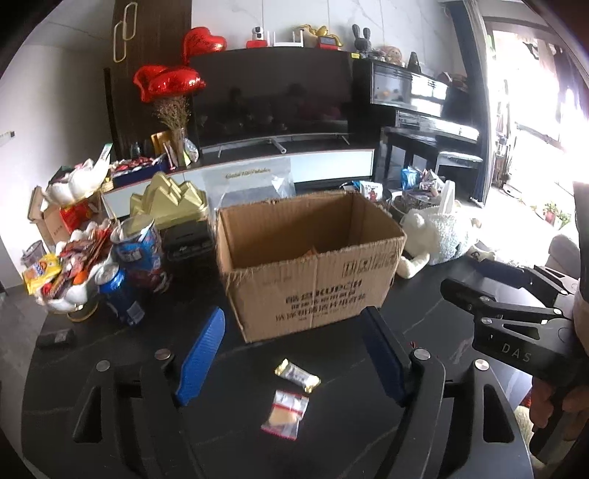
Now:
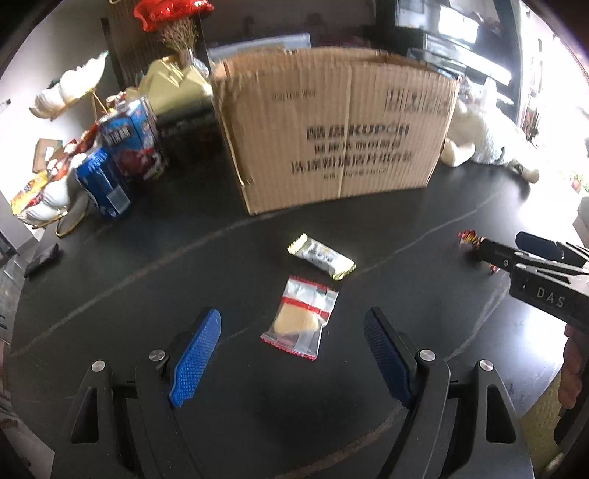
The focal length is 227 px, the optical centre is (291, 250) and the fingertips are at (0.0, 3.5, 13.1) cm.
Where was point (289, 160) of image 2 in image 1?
[274, 315]
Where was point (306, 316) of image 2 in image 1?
[289, 414]
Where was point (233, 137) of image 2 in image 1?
[236, 305]
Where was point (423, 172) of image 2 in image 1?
[376, 301]
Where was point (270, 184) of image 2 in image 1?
[261, 327]
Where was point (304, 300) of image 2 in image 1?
[287, 405]
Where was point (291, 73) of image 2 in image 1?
[275, 269]
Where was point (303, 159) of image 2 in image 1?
[283, 313]
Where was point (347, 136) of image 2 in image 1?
[314, 297]
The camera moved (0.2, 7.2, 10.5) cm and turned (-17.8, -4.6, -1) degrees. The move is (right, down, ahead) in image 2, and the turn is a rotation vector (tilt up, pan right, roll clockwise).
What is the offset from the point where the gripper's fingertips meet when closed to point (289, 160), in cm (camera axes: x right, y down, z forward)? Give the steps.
Same point in image 1: (274, 315)
Lens distortion: too large to triangulate
Estimated depth ≈ 19.1 cm
Right of the camera ≈ -0.1 cm
Down from the camera ≈ -8.0 cm
From the fingertips = (right, down, depth) - fingertips = (-0.1, -8.0, 19.1) - (0.0, 3.5, 13.1) = (-0.1, -11.5, 6.0) cm
Is that point where the fingertips would close? no
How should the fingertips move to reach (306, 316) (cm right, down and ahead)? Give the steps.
Same point in image 1: (289, 414)
Lens distortion: too large to triangulate
Estimated depth ≈ 16.5 cm
Right of the camera ≈ 1.1 cm
Down from the camera ≈ 5.0 cm
From the fingertips = (right, down, depth) - fingertips = (1.1, 5.0, 16.5) - (0.0, 3.5, 13.1) = (1.1, 1.5, 3.4) cm
Is that point where the fingertips would close? no
